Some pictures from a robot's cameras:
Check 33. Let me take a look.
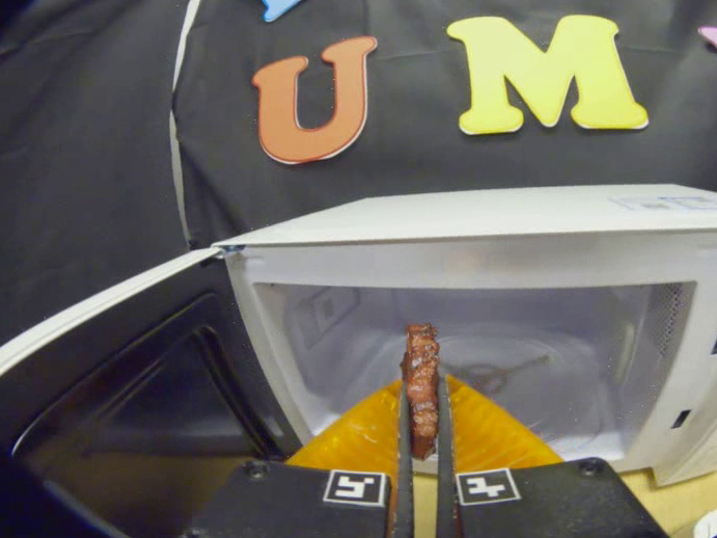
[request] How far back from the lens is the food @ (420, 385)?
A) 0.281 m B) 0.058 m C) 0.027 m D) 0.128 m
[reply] D) 0.128 m
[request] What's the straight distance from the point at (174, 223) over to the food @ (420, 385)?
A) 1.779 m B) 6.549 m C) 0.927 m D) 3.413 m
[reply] C) 0.927 m
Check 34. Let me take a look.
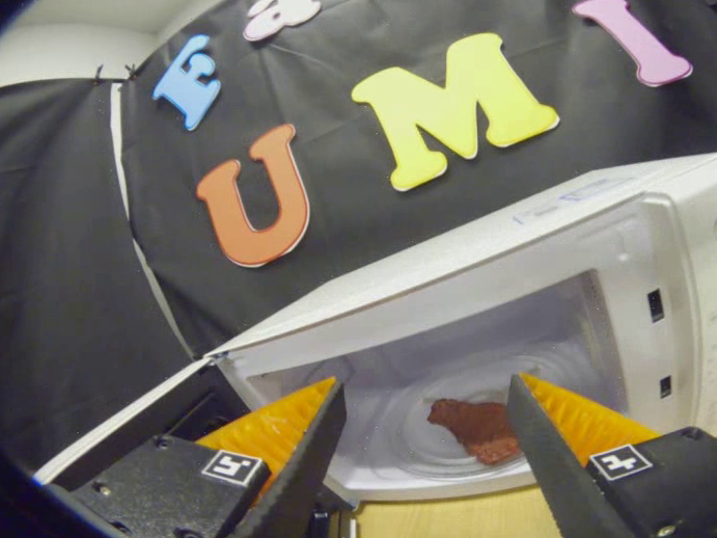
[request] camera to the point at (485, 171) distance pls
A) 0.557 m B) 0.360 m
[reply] A) 0.557 m
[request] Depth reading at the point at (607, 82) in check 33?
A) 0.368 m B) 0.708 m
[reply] A) 0.368 m
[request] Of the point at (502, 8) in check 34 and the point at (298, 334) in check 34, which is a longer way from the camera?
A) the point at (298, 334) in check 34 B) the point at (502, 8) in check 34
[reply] B) the point at (502, 8) in check 34
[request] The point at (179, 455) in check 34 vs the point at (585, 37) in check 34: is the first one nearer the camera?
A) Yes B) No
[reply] A) Yes
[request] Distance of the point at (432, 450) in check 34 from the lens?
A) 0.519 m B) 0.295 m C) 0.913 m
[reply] B) 0.295 m
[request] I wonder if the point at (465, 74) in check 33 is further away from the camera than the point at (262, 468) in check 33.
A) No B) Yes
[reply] B) Yes
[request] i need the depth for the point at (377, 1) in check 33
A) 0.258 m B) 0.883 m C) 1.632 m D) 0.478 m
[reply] D) 0.478 m
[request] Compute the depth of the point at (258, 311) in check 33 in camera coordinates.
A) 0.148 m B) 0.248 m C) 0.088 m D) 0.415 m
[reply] B) 0.248 m
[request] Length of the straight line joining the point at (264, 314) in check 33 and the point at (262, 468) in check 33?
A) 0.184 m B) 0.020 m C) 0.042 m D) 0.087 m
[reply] A) 0.184 m
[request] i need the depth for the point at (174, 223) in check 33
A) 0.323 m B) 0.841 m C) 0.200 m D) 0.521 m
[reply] B) 0.841 m
